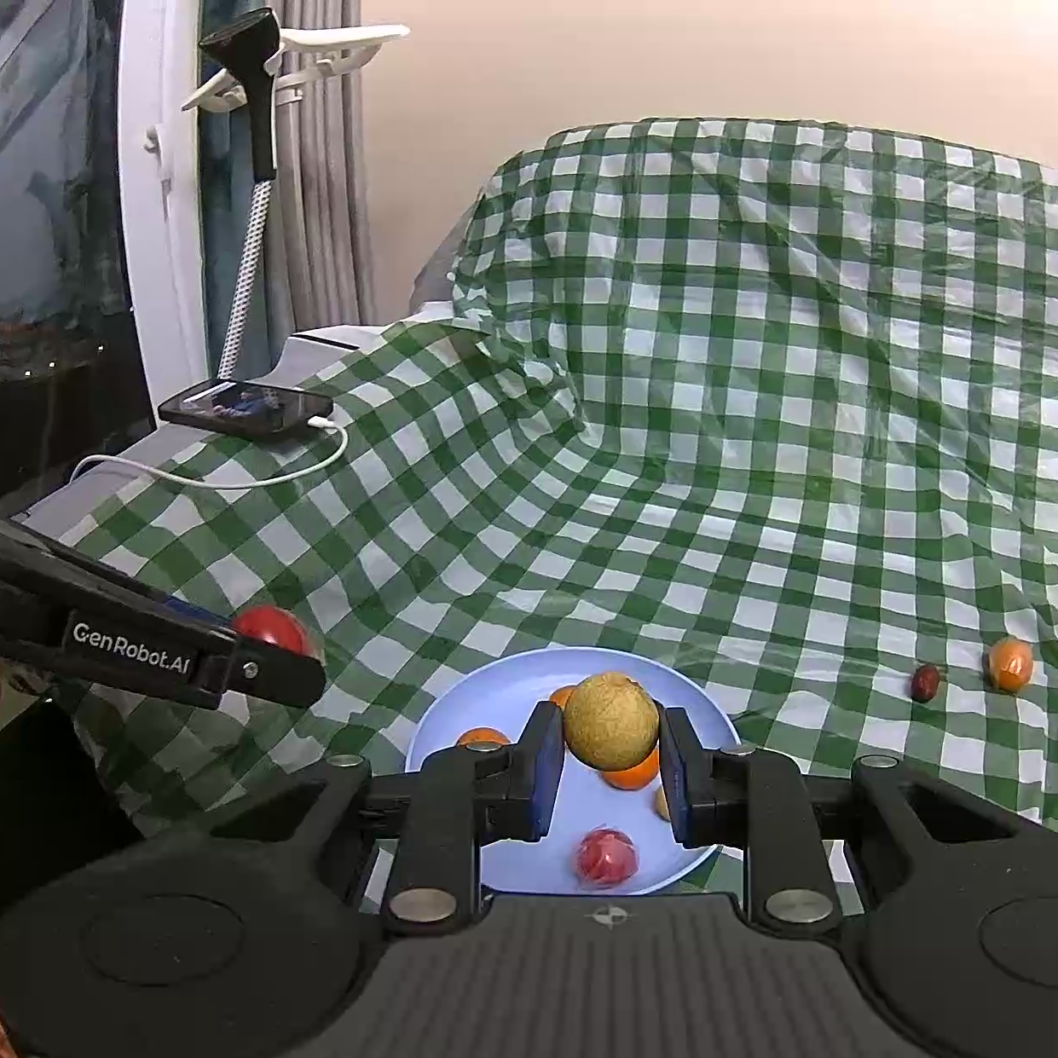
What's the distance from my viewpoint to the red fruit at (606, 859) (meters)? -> about 0.302 m
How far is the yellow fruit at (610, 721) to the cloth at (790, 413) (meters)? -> about 0.607 m
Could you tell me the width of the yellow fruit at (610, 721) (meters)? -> about 0.020 m
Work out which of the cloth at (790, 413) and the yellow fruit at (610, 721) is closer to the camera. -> the yellow fruit
